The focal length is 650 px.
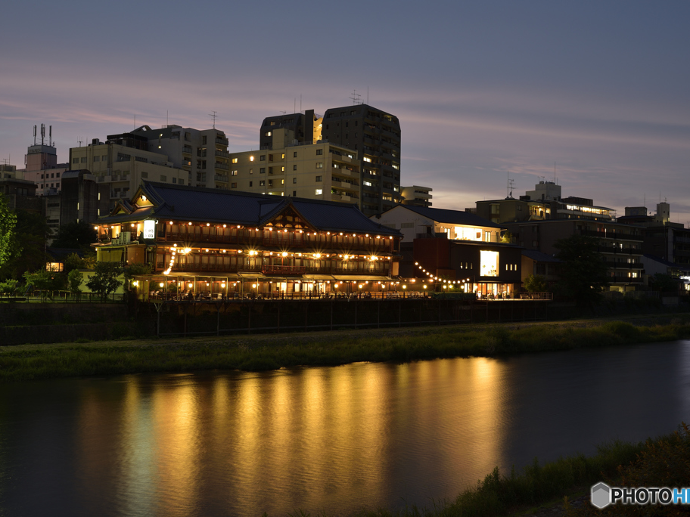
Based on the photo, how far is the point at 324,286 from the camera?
63042 millimetres

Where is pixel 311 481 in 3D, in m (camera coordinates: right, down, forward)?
(-1.08, 7.17, 20.77)

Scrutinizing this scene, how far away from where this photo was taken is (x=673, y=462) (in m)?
12.6

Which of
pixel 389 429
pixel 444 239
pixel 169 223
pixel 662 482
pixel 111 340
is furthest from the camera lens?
pixel 444 239

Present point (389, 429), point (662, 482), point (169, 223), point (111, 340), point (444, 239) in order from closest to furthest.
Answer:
point (662, 482)
point (389, 429)
point (111, 340)
point (169, 223)
point (444, 239)

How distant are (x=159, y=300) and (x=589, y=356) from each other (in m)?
33.5

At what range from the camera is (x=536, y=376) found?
1640 inches

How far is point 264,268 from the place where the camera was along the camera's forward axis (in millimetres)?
58036

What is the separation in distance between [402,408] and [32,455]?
16508mm

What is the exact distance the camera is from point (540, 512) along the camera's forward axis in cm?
1518

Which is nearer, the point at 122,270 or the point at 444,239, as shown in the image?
the point at 122,270

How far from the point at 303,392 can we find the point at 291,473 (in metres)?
13.1

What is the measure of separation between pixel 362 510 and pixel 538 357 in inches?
1426

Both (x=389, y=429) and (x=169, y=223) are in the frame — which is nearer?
(x=389, y=429)

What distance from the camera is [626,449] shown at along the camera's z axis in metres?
19.8

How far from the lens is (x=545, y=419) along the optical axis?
29.9m

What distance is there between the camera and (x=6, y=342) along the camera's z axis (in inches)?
1587

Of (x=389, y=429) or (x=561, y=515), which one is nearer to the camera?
(x=561, y=515)

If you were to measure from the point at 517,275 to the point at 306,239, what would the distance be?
101ft

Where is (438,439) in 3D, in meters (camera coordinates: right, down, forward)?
(3.76, 7.30, 26.07)

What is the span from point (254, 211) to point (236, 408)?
33.1m

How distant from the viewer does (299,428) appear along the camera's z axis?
27.5 metres

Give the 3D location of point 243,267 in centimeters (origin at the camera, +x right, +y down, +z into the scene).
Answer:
(-909, 84, 5757)
